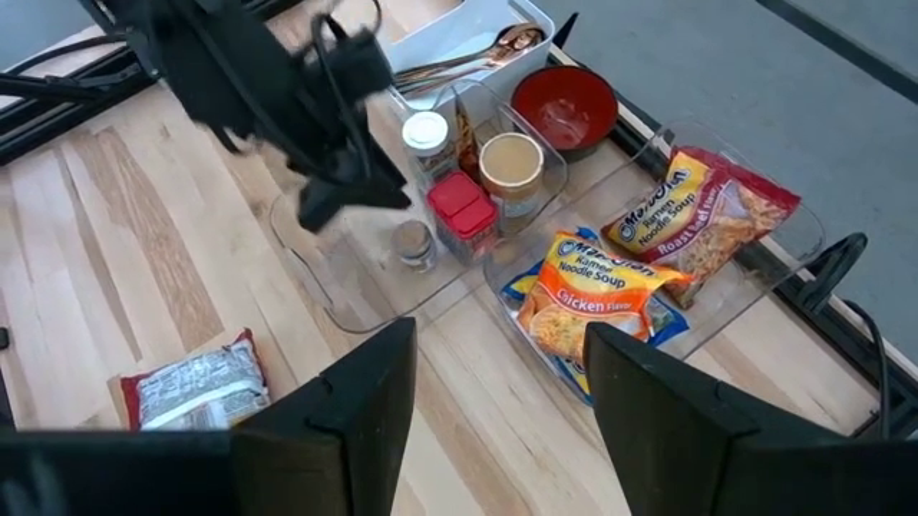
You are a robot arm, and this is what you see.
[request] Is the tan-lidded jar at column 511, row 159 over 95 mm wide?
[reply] No
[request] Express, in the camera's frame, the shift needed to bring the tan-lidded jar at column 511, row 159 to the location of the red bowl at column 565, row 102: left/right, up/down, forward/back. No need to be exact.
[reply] 74 mm right / 88 mm up / 104 mm forward
